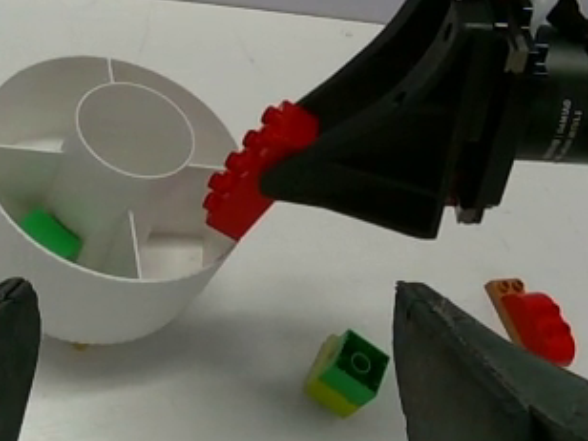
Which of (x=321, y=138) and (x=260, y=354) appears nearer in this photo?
(x=321, y=138)

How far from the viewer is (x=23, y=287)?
0.464ft

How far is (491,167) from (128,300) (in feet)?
0.585

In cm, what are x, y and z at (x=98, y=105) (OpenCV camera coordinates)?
(-10.0, -5.9, 37.7)

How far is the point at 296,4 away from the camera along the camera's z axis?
703 millimetres

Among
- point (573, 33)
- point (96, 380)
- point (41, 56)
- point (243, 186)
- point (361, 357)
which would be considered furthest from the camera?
point (41, 56)

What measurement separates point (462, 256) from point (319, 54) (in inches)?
8.90

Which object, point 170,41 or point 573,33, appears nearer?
point 573,33

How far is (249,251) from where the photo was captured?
51.8 centimetres

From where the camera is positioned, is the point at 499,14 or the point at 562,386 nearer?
the point at 562,386

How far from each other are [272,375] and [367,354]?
61mm

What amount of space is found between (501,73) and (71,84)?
25.2cm

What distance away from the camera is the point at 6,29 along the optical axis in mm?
529

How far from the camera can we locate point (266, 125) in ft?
1.116

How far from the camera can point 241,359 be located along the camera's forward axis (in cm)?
46.5

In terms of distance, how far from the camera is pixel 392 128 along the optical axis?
11.87 inches

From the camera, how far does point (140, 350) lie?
1.431 feet

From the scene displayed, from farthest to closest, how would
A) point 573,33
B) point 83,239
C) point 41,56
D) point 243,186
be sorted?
point 41,56 > point 83,239 > point 243,186 > point 573,33

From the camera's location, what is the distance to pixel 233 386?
452mm

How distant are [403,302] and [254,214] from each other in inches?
8.39

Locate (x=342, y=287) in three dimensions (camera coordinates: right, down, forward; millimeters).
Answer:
(34, 47, 539)

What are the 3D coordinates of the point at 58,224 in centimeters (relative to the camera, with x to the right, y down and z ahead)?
(-12.4, 0.2, 38.6)

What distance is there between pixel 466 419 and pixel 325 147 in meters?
0.223
